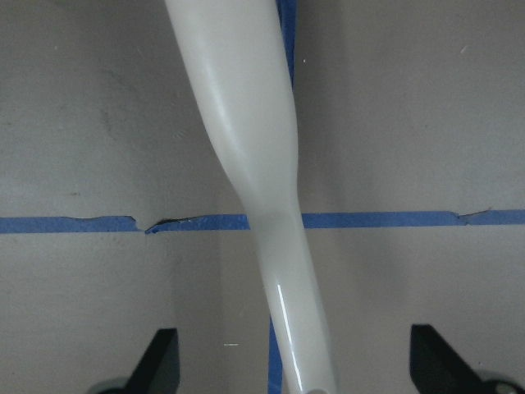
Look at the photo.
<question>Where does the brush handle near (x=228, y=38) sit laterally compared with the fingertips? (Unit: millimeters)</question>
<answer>25 mm left, approximately.</answer>
